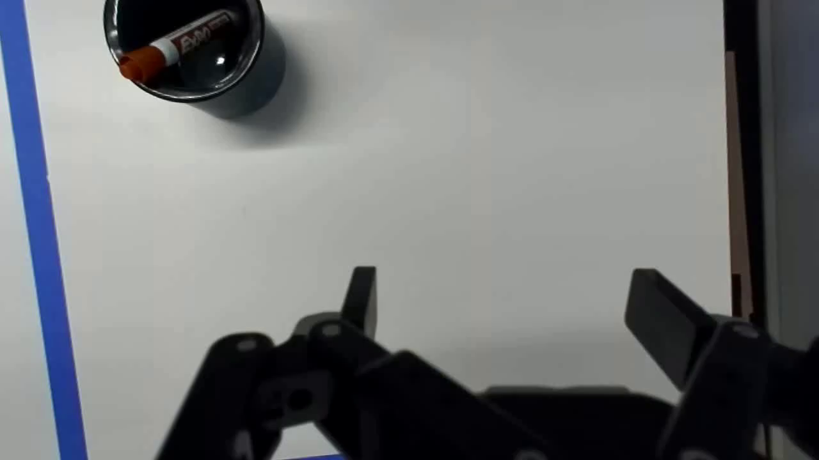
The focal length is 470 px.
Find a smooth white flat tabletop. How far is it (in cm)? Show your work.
Position in the image: (448, 179)
Endpoints: (57, 230), (726, 214)
Span in the image = √((726 - 57)² + (230 - 214)²) = 669 px
Real span ≈ 59.9 cm
Depth = focal length · real span / span in the image = 470 · 59.9 / 669 = 42.1 cm
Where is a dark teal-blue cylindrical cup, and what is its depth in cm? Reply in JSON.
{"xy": [259, 90], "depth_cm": 36.2}
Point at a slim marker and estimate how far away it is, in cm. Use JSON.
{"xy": [191, 38], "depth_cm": 33.4}
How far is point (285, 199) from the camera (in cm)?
41.5
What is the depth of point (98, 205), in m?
0.407
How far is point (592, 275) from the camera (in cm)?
43.5
